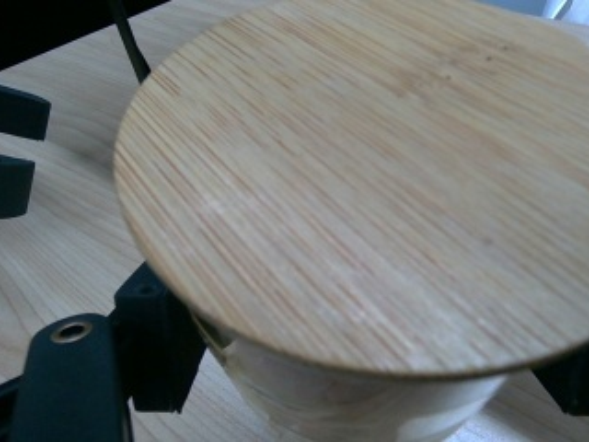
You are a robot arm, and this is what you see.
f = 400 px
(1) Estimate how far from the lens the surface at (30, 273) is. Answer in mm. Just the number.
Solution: 200
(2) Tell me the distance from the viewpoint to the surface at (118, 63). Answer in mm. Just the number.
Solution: 359
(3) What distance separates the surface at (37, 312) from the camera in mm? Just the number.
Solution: 184
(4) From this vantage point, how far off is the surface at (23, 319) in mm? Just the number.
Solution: 182
